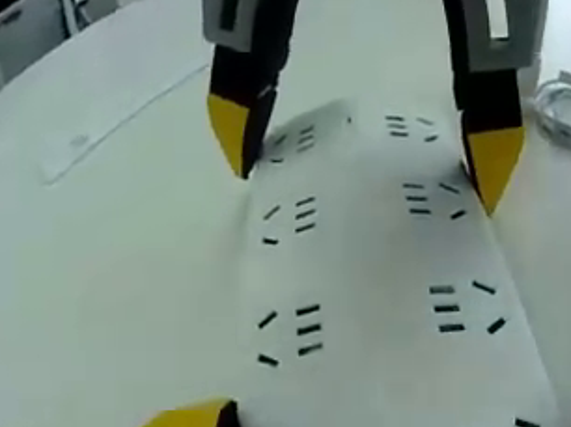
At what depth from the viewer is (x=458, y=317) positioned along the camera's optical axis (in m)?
0.103

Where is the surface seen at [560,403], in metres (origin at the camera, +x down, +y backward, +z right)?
(0.064, -0.095, 0.085)

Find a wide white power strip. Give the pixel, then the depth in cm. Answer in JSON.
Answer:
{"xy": [379, 312], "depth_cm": 10.9}

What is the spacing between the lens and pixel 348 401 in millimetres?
95

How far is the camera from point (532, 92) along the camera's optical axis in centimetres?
19.8

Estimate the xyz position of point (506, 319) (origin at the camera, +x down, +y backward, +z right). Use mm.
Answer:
(32, -99, 63)

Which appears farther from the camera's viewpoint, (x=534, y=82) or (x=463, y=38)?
(x=534, y=82)

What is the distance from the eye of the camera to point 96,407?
0.140 metres

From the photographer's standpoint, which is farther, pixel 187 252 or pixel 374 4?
pixel 374 4

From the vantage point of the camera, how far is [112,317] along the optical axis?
0.170 metres

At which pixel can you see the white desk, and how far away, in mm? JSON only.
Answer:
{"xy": [86, 239], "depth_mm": 214}

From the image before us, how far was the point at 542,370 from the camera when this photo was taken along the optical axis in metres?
0.086

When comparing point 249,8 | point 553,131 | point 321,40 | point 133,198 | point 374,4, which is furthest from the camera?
point 374,4

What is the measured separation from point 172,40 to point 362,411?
1.513ft

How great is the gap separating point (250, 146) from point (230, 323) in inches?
2.96

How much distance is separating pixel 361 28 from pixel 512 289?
0.299 metres

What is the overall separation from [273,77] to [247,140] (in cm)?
3.0

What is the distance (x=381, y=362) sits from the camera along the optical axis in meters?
0.099

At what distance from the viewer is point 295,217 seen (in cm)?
14.5
